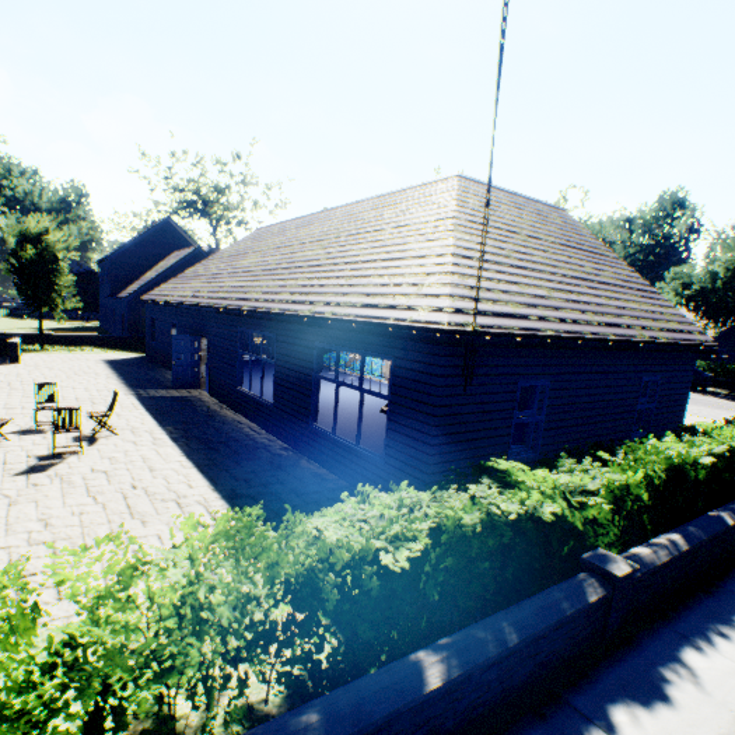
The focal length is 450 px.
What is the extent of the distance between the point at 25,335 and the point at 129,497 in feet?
87.8

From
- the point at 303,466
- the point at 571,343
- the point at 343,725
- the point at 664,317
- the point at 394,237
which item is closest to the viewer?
the point at 343,725

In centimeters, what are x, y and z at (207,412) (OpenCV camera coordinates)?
(-532, 149, 1449)

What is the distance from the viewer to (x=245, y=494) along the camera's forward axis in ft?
27.5

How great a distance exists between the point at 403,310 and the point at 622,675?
5801 mm

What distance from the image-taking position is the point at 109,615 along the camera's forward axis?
2.56 m

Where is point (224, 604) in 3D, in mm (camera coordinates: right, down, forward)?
(-950, 1568, 2829)

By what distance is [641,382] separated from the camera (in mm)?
11623

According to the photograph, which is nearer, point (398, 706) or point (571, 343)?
point (398, 706)

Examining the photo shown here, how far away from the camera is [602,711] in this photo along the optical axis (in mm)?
4171

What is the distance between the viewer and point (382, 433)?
1381 cm

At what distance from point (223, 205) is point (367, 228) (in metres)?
49.6

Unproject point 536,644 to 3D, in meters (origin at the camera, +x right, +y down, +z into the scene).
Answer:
(1.64, 2.70, 4.31)

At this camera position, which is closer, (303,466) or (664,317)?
(303,466)

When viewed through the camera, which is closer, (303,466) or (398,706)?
(398,706)

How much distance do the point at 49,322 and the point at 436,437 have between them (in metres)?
55.0

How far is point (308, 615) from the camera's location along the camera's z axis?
370cm

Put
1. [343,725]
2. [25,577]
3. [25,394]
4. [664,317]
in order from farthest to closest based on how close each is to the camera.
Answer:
[25,394] > [664,317] > [25,577] > [343,725]

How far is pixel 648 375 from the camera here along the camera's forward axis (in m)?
11.8

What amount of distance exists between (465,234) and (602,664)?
8.27 meters

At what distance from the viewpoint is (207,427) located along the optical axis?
12694 millimetres

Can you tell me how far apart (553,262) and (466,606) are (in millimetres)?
9665

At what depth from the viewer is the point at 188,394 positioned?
17041 mm
